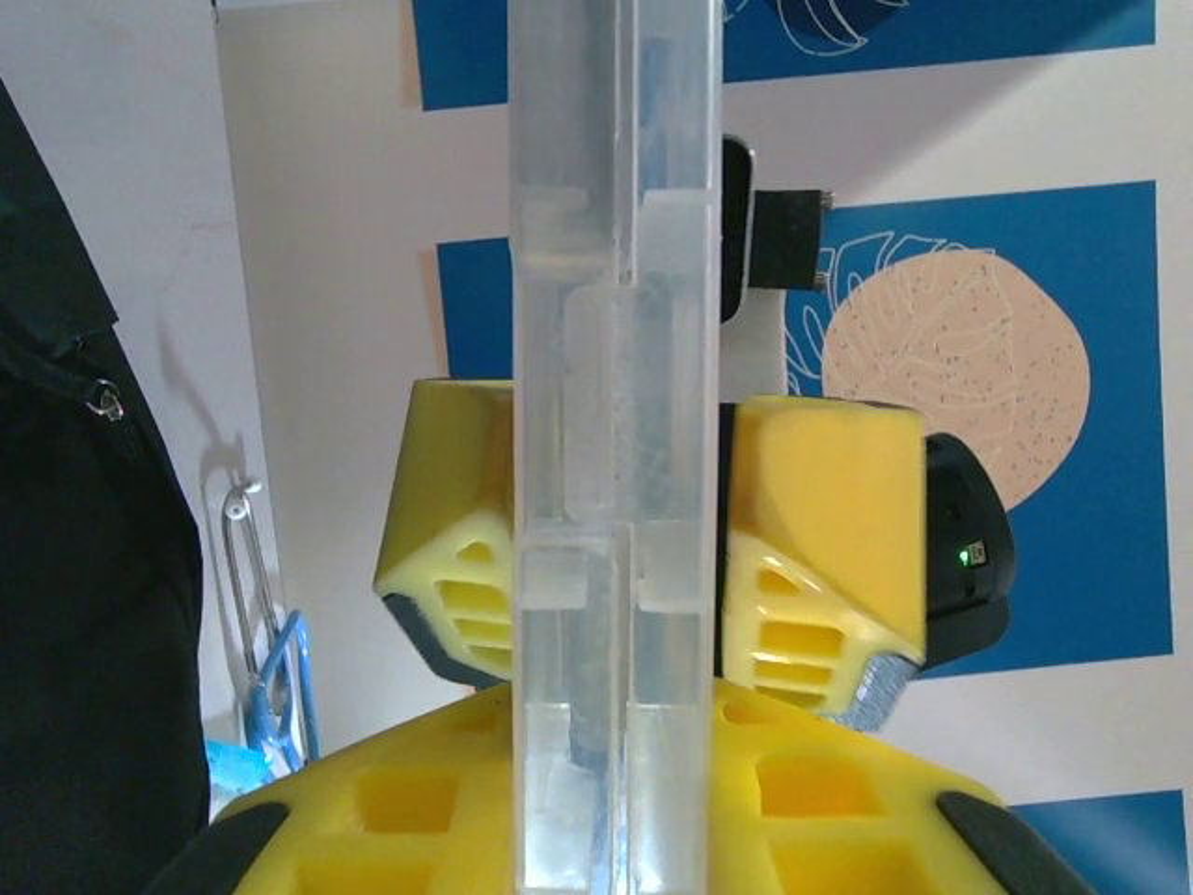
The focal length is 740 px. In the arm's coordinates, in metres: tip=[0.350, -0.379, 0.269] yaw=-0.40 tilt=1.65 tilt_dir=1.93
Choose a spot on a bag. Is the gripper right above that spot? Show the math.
Bag: pixel (101, 567)
Spot straight below the gripper: (609, 719)
Gap right in the image ≈ -0.071 m
Gap up in the image ≈ 0.170 m
Image right, in the arm's axes = (cos(yaw), sin(yaw)) = (cos(-0.40), sin(-0.40)) = (0.921, -0.389)
Image up, in the arm's axes = (-sin(yaw), cos(yaw)) = (0.389, 0.921)
Move = gap right * image right + gap up * image up = -0.071 * (0.921, -0.389) + 0.170 * (0.389, 0.921) = (0.001, 0.184) m
New position = tip + move = (0.350, -0.379) + (0.001, 0.184) = (0.351, -0.195) m
Distance to move = sqrt(0.001^2 + 0.184^2) = 0.184 m
Lined up (within 0.02 m)? 0.184 >= 0.02, so no
